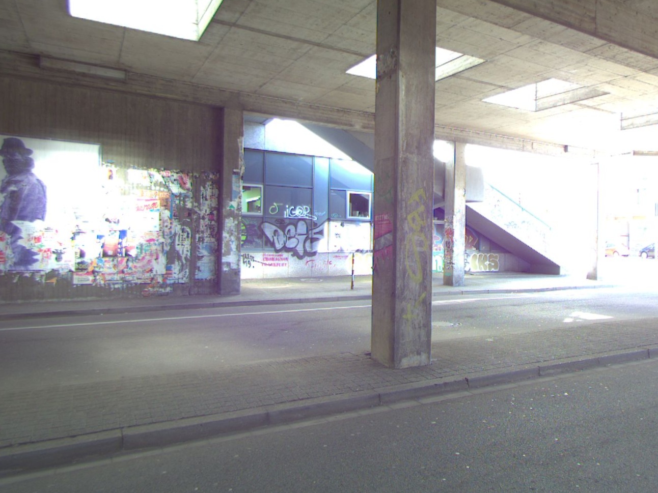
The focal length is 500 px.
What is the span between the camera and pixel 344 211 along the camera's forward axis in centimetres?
1801

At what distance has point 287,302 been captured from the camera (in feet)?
37.4

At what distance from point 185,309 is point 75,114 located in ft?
15.7

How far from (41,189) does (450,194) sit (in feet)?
34.9

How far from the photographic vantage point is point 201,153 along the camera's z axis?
1259 centimetres

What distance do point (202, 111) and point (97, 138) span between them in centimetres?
234

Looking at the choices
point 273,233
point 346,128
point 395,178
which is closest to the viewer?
point 395,178

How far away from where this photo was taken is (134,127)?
1201 centimetres

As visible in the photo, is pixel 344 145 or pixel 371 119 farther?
pixel 344 145

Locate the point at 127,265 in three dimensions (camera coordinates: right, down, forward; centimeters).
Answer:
(-450, 40, 1203)

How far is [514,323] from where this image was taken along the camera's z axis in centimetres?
807

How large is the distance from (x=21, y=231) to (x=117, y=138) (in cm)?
266

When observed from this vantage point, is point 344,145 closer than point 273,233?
Yes

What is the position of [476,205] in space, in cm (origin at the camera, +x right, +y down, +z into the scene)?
(552, -146, 1814)

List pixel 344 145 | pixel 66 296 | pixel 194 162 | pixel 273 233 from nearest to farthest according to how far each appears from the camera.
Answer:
pixel 66 296
pixel 194 162
pixel 344 145
pixel 273 233

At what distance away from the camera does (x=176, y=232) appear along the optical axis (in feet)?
40.8

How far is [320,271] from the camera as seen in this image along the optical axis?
17.7 metres

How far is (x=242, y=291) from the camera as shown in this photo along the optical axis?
500 inches

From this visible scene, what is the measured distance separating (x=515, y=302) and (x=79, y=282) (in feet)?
31.4

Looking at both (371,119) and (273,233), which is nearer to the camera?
(371,119)

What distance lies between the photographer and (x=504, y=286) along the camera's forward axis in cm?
1517

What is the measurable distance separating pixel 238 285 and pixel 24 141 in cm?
569

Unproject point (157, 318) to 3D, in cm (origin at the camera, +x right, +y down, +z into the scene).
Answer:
(-296, 122, 930)
